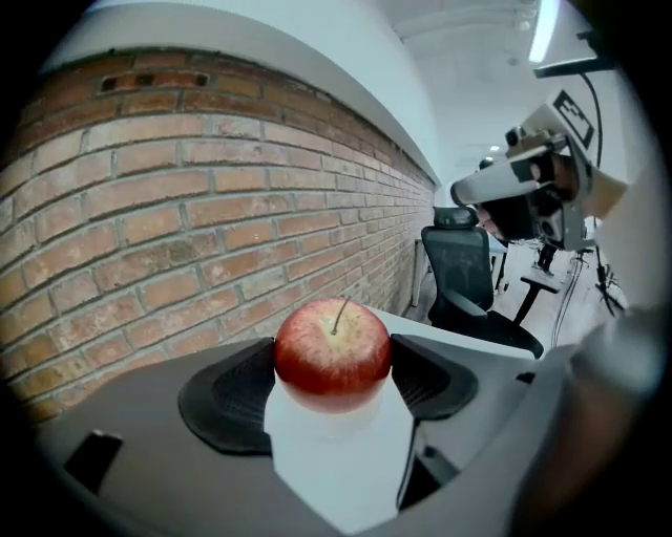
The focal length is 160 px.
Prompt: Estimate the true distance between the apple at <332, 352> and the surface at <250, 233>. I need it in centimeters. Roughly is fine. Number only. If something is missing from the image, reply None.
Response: 32

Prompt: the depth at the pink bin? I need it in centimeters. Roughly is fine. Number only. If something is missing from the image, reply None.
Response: None

